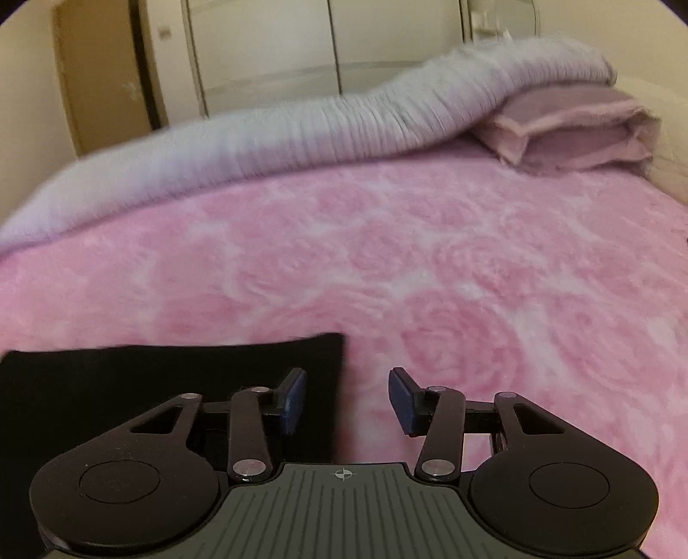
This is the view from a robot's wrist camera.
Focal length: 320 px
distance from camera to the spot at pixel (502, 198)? The estimated depth of the spot at pixel (502, 198) from the camera is 0.426 m.
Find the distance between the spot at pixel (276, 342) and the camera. The distance from the camera to the spot at pixel (276, 342) is 0.240 m.
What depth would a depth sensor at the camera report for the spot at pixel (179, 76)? The picture puts the spot at pixel (179, 76) at a depth of 1.473 m.
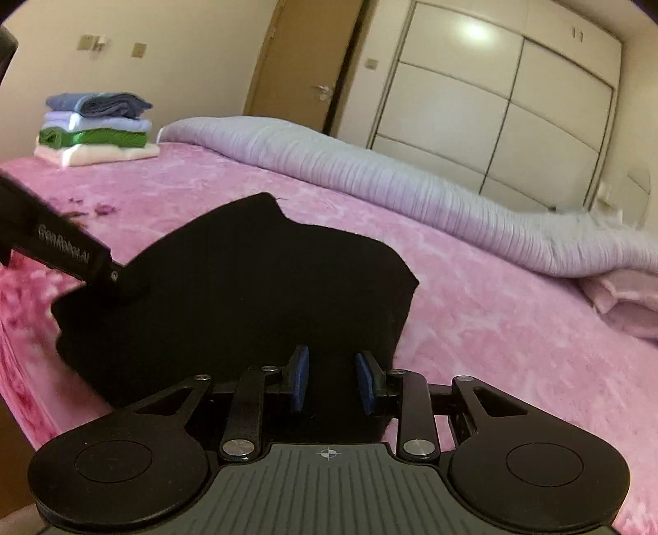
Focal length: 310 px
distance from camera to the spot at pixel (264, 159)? The estimated depth of the spot at pixel (264, 159) from the camera is 0.855 m.
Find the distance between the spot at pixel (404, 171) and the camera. The distance from the camera to the spot at pixel (404, 171) is 0.801 m.
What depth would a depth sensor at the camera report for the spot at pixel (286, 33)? The picture puts the spot at pixel (286, 33) at a depth of 1.845 m.
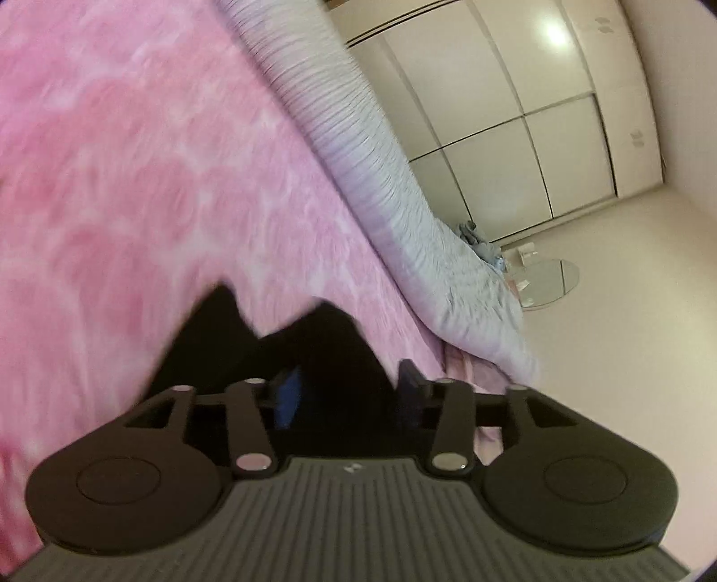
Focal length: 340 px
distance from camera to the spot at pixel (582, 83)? The estimated depth of the spot at pixel (582, 83) from the camera is 1.496 m.
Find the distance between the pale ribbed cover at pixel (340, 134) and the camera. The distance from the camera to the pale ribbed cover at pixel (340, 134) is 0.653 m.
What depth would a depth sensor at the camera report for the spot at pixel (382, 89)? The picture puts the spot at pixel (382, 89) at a depth of 1.786 m.
